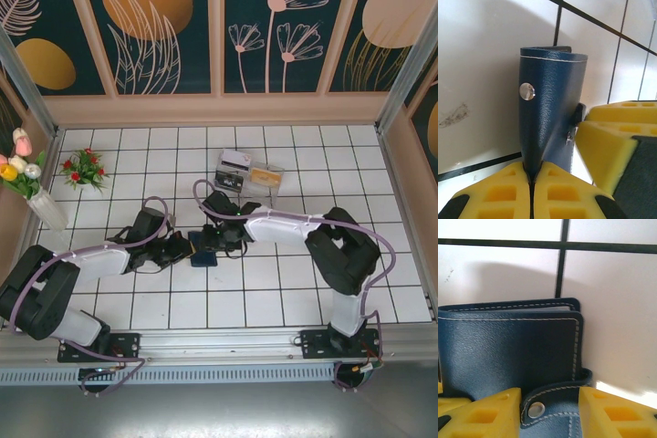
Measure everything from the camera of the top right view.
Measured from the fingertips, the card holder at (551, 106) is 39 millimetres away.
